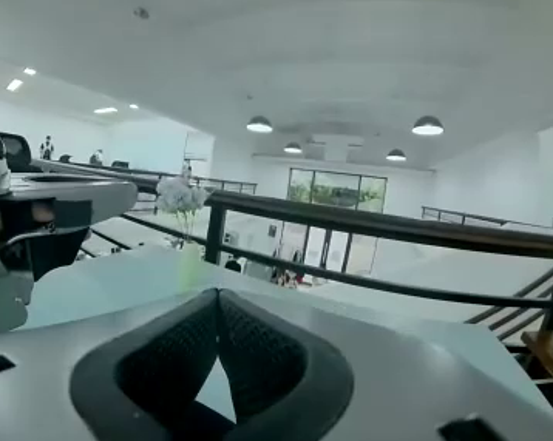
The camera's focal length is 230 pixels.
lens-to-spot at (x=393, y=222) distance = 2.5 feet
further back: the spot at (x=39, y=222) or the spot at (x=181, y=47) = the spot at (x=181, y=47)
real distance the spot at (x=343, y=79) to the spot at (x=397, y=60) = 3.1 feet
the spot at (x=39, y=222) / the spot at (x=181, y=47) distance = 13.2 feet
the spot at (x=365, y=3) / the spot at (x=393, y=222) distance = 9.2 feet
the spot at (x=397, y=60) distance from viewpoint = 9.4 feet
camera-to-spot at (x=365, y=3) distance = 6.5 feet
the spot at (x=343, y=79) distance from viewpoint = 11.5 feet
